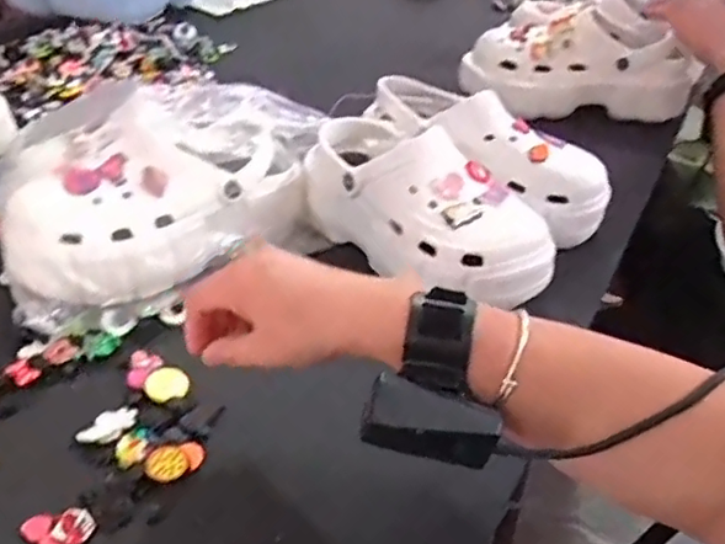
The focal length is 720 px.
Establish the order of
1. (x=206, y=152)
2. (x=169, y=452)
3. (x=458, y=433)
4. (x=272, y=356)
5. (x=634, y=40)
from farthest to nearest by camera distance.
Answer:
1. (x=634, y=40)
2. (x=206, y=152)
3. (x=169, y=452)
4. (x=272, y=356)
5. (x=458, y=433)

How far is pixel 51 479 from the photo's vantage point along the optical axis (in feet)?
1.551

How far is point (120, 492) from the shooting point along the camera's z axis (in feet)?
1.511

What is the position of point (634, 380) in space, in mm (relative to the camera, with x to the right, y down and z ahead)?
(148, 59, 388)

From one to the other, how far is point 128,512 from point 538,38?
68.8 centimetres

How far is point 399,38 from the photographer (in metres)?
1.272

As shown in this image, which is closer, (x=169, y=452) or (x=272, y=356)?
(x=272, y=356)

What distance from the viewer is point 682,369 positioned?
0.383 metres

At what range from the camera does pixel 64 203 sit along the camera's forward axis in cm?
56.9

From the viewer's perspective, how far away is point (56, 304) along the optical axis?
0.554 m

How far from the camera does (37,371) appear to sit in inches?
21.19

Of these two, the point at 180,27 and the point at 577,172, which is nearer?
the point at 577,172

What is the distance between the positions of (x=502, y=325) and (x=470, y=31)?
92.4 cm

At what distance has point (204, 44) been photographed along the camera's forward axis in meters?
1.027

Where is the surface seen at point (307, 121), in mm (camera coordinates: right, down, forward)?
(-54, -147, 705)

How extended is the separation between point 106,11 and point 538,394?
33.60 inches

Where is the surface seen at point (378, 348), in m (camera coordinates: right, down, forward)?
(0.009, 0.042, 0.393)

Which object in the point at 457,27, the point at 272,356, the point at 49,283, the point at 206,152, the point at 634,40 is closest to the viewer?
the point at 272,356

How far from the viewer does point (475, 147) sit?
0.651m

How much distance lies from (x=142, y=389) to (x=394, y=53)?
0.920 metres

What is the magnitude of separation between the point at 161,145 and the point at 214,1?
0.642m

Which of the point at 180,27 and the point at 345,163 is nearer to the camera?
the point at 345,163

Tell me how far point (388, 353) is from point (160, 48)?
2.391 feet
